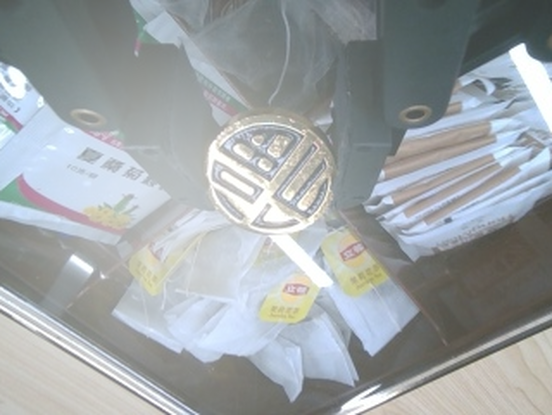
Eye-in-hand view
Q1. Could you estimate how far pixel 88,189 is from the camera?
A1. approximately 16.1 cm

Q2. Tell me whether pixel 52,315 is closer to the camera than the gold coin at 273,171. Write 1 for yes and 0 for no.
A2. 0

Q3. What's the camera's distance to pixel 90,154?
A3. approximately 14.6 cm

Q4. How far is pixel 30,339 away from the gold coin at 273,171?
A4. approximately 27.0 cm

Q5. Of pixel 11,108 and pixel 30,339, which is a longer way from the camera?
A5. pixel 30,339

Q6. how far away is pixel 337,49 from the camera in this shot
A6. approximately 11.8 cm

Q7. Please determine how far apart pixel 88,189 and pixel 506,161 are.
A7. approximately 17.0 cm

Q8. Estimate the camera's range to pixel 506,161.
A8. approximately 14.3 cm

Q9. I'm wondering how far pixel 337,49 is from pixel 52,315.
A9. approximately 16.0 cm

